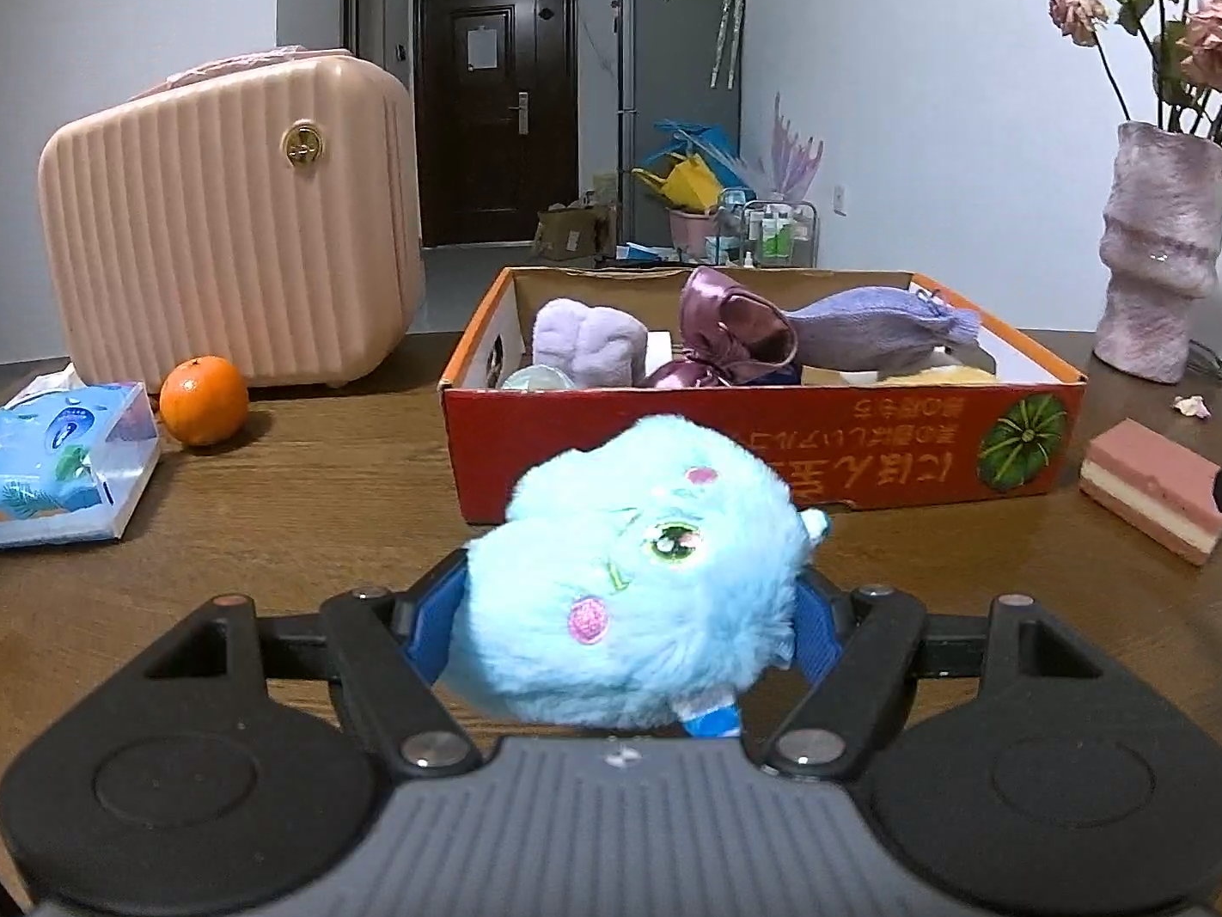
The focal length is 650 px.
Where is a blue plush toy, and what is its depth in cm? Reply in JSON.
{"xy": [631, 595], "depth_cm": 11.7}
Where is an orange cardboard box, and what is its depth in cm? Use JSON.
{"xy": [879, 443], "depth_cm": 28.1}
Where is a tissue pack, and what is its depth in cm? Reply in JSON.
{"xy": [101, 443], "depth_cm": 25.5}
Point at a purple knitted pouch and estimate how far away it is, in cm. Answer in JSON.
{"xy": [865, 327], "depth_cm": 32.6}
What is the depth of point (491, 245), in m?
4.53
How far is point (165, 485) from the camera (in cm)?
31.1
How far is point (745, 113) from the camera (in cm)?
264.4
